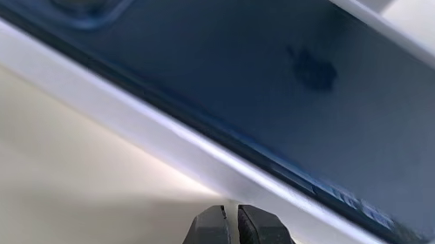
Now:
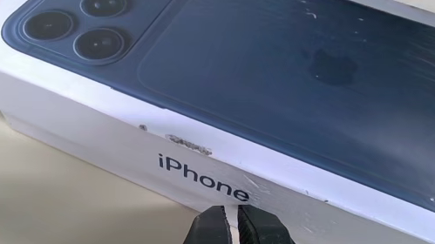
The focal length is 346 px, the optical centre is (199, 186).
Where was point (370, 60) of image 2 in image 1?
moved
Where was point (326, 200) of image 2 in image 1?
moved
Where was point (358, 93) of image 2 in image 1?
moved
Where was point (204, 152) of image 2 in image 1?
moved
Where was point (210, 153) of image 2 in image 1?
moved
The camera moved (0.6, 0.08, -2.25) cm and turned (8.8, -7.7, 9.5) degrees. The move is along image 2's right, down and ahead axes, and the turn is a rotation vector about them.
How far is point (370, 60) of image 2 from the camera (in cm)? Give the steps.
Same point in image 1: it moved, so can't triangulate
Estimated depth: about 10.9 cm
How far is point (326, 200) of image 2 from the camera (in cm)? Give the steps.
Same point in image 1: it moved, so can't triangulate
Estimated depth: about 8.4 cm
